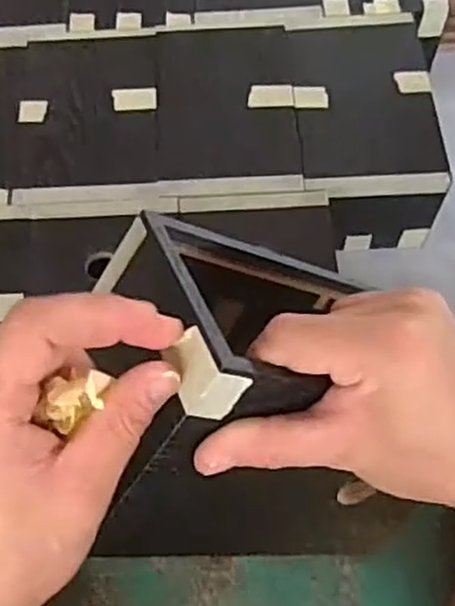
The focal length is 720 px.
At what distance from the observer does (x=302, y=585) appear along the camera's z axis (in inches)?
33.48

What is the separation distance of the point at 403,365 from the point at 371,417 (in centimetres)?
2.7

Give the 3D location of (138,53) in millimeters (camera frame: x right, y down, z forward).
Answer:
(-93, -258, 747)

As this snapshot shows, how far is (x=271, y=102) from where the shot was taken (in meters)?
0.722

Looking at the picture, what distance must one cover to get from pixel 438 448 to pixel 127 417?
12.9 cm

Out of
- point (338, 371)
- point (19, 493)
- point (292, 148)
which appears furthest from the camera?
point (292, 148)

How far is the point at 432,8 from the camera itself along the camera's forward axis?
0.789 m

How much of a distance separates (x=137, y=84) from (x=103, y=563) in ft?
1.816

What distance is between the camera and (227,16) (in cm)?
77.6

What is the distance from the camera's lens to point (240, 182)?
67.6 centimetres

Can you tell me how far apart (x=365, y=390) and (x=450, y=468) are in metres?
0.053

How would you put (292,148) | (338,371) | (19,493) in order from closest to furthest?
(19,493) < (338,371) < (292,148)

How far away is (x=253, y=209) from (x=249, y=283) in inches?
9.74

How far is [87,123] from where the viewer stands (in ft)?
2.330

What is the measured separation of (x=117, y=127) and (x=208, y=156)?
0.316 ft

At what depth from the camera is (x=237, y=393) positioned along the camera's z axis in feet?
0.994

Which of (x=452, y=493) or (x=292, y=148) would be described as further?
(x=292, y=148)

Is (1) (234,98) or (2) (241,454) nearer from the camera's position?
(2) (241,454)

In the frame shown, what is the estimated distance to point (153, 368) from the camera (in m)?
0.299

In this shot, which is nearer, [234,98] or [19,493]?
[19,493]

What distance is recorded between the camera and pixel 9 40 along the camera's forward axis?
2.498 feet

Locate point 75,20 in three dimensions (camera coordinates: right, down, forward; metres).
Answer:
(-0.165, -0.304, 0.776)

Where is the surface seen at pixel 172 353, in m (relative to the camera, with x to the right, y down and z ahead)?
(-0.025, 0.022, 0.316)
